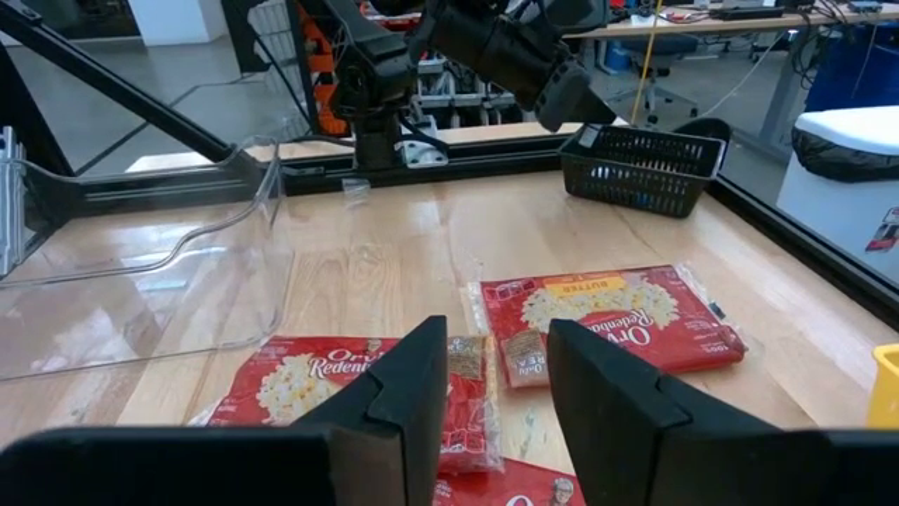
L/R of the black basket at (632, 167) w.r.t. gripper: right
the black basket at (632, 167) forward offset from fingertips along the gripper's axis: 0.36 metres
